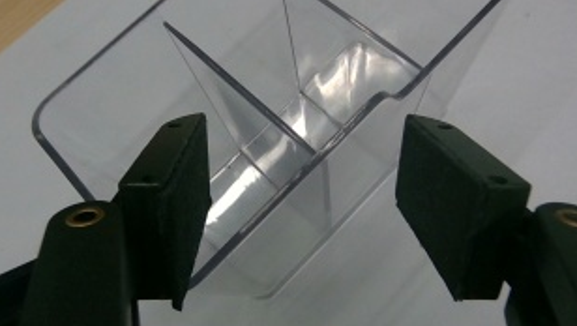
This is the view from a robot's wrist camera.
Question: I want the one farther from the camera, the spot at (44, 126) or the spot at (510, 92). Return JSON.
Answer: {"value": "spot at (510, 92)"}

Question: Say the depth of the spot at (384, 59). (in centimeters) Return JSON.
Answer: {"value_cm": 20.7}

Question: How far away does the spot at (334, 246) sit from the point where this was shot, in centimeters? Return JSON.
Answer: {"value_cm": 17.9}

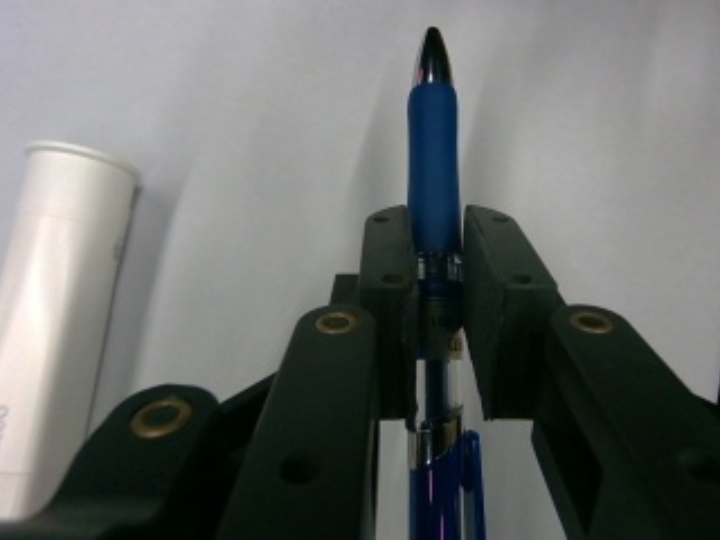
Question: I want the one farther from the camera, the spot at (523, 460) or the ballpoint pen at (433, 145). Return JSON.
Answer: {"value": "spot at (523, 460)"}

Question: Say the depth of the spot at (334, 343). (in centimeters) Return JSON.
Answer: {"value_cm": 6.6}

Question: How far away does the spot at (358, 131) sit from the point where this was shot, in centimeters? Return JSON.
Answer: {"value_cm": 14.9}

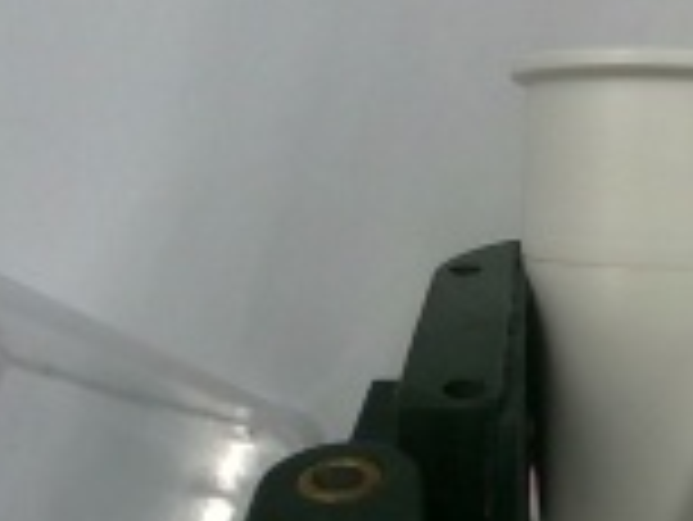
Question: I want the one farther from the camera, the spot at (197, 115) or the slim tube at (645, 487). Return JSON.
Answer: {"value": "spot at (197, 115)"}

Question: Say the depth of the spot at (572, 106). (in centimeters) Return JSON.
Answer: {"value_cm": 9.2}

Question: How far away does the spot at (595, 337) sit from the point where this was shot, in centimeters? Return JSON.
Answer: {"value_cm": 9.2}

